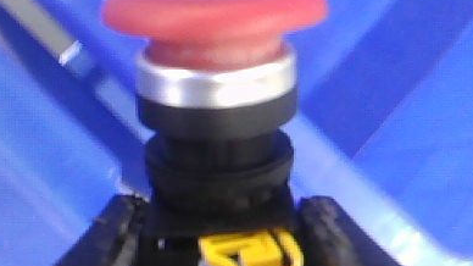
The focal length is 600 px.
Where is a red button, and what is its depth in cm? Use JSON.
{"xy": [206, 21], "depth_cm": 9.5}
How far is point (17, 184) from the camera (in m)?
0.306
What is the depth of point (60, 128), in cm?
16.4
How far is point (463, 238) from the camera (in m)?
0.203
